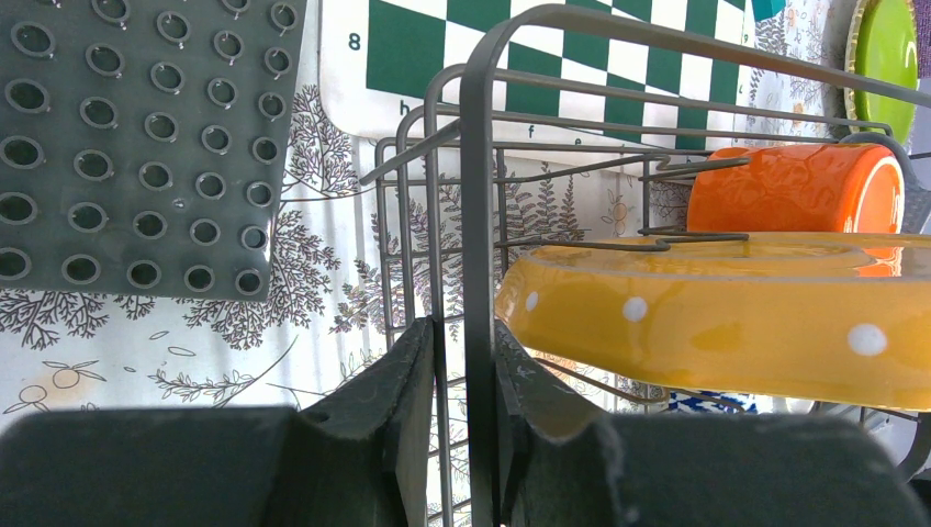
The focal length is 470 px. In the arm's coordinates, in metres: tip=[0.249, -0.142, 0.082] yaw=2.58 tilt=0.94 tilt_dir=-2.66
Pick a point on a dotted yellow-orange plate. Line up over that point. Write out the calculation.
Dotted yellow-orange plate: pixel (715, 318)
Where the gripper would land: (368, 296)
Gap right in the picture ≈ 0.032 m
Gap up in the picture ≈ 0.009 m (as if seen from straight overhead; perspective puts the point's pixel below the landing spot)
Picture right, in the arm's axes = (cos(yaw), sin(yaw)) = (cos(2.58), sin(2.58)) = (-0.846, 0.533)
Picture up, in the arm's axes = (-sin(yaw), cos(yaw)) = (-0.533, -0.846)
Move = gap right × picture right + gap up × picture up = 0.032 × (-0.846, 0.533) + 0.009 × (-0.533, -0.846) = (-0.032, 0.009) m
Target = tip + move = (0.249, -0.142) + (-0.032, 0.009) = (0.217, -0.133) m
Length of the move = √((-0.032)² + 0.009²) = 0.033 m
Lined up before moving (within 0.02 m)? 0.033 ≥ 0.02, so no
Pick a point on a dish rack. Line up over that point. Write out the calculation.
Dish rack: pixel (474, 165)
Where the gripper would land: (368, 296)
Gap right in the picture ≈ -0.024 m (as if seen from straight overhead; perspective puts the point's pixel right of the landing spot)
Gap up in the picture ≈ 0.045 m
Picture right, in the arm's axes = (cos(yaw), sin(yaw)) = (cos(2.58), sin(2.58)) = (-0.846, 0.533)
Picture up, in the arm's axes = (-sin(yaw), cos(yaw)) = (-0.533, -0.846)
Move = gap right × picture right + gap up × picture up = -0.024 × (-0.846, 0.533) + 0.045 × (-0.533, -0.846) = (-0.004, -0.051) m
Target = tip + move = (0.249, -0.142) + (-0.004, -0.051) = (0.245, -0.193) m
Length of the move = √((-0.004)² + (-0.051)²) = 0.051 m
Lined up before moving (within 0.02 m)? 0.051 ≥ 0.02, so no
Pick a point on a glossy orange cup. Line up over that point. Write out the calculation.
Glossy orange cup: pixel (791, 192)
Where the gripper would land: (368, 296)
Gap right in the picture ≈ 0.214 m
Gap up in the picture ≈ 0.049 m
Picture right, in the arm's axes = (cos(yaw), sin(yaw)) = (cos(2.58), sin(2.58)) = (-0.846, 0.533)
Picture up, in the arm's axes = (-sin(yaw), cos(yaw)) = (-0.533, -0.846)
Move = gap right × picture right + gap up × picture up = 0.214 × (-0.846, 0.533) + 0.049 × (-0.533, -0.846) = (-0.207, 0.073) m
Target = tip + move = (0.249, -0.142) + (-0.207, 0.073) = (0.042, -0.069) m
Length of the move = √((-0.207)² + 0.073²) = 0.219 m
Lined up before moving (within 0.02 m)? 0.219 ≥ 0.02, so no
